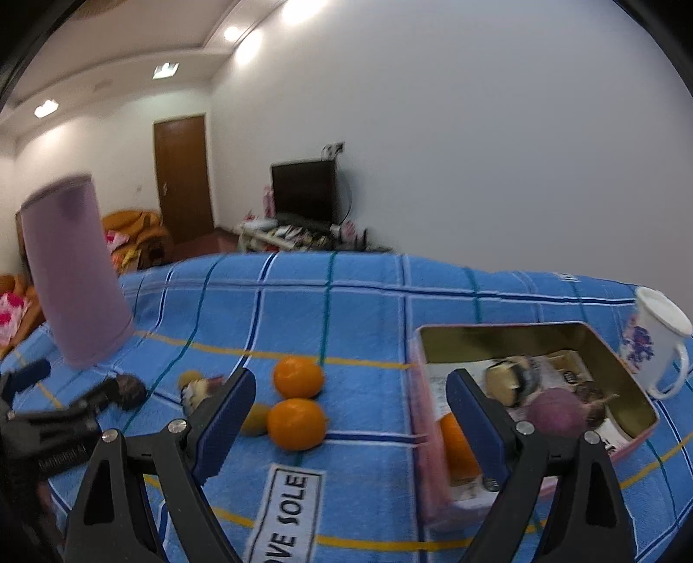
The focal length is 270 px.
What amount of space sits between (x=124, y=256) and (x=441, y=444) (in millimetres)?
2549

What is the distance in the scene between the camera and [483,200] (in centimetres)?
107.0

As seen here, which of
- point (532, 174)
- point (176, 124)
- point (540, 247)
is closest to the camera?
point (532, 174)

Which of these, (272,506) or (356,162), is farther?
(356,162)

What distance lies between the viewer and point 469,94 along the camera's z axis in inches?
34.54

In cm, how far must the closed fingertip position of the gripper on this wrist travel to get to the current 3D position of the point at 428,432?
6.3

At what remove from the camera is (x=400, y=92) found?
1118mm

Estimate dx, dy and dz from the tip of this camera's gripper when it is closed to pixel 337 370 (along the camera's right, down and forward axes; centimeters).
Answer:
(-1.1, 2.8, 10.3)

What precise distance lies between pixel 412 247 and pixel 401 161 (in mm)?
495

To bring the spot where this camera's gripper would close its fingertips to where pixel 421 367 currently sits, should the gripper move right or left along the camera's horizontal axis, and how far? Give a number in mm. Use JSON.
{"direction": "right", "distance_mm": 47}

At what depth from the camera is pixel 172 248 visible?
268.9cm

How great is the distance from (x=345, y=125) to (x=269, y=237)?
979mm

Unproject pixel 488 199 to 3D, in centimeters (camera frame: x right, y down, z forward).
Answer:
(64.5, -45.5, 104.9)

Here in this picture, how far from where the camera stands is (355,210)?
5.535ft

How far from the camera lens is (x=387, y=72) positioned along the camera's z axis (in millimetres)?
1106

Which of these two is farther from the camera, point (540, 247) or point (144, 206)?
point (144, 206)

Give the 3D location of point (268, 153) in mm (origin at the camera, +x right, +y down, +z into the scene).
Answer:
(-780, -1408, 2221)

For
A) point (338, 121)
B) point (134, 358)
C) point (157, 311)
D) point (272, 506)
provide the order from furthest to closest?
1. point (338, 121)
2. point (157, 311)
3. point (134, 358)
4. point (272, 506)

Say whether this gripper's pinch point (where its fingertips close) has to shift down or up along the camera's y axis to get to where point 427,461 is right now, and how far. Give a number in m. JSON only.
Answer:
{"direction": "down", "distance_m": 0.057}

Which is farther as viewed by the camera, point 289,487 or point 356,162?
point 356,162

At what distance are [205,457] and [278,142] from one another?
100.21 inches

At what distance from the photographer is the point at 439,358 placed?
228mm

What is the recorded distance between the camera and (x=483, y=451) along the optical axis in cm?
7.1

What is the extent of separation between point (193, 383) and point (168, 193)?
442.6 centimetres

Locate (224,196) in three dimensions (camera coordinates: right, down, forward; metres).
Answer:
(-1.834, -1.500, 3.406)

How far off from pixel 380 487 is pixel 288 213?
210.7cm

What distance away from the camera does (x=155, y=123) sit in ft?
8.451
